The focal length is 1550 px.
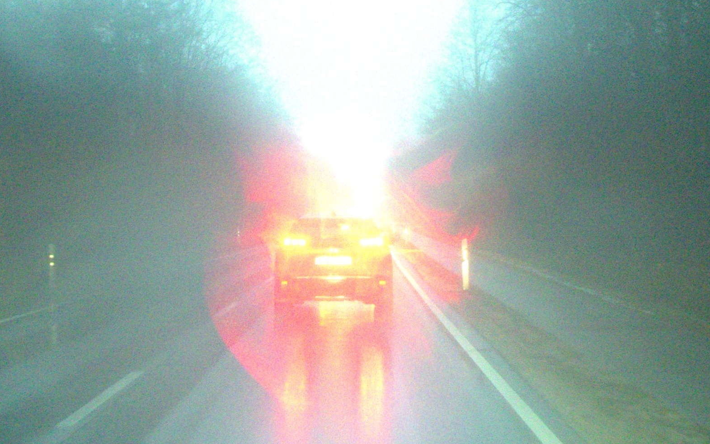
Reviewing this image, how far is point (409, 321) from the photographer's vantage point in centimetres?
2162

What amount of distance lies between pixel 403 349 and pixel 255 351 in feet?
6.86

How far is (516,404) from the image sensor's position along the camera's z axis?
12602 mm

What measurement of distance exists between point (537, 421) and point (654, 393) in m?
2.52

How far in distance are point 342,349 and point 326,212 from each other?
75.6 inches

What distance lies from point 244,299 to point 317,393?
165cm

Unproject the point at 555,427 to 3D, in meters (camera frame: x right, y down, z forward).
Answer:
(1.43, 1.46, 11.04)

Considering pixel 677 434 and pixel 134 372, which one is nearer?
pixel 677 434

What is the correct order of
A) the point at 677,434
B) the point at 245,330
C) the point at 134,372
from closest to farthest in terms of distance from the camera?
the point at 677,434
the point at 134,372
the point at 245,330

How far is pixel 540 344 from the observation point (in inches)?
743

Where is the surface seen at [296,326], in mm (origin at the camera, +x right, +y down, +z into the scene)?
(-819, 1445, 21642)

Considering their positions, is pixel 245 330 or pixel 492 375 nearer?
pixel 492 375

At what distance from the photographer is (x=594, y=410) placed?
12.5 metres

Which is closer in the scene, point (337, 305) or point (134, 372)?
point (134, 372)

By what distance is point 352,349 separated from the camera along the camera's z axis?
21.7m

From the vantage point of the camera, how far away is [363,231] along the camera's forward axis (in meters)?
21.7

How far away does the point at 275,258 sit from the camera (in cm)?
2163

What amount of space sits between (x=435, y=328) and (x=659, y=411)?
891 cm

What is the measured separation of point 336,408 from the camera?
2153 centimetres

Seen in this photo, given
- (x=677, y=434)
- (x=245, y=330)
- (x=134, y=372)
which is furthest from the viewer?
(x=245, y=330)

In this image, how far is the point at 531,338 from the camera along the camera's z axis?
20.1 m

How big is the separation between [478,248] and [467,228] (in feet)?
1.74

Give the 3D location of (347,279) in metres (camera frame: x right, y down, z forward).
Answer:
(-0.10, 0.80, 21.60)
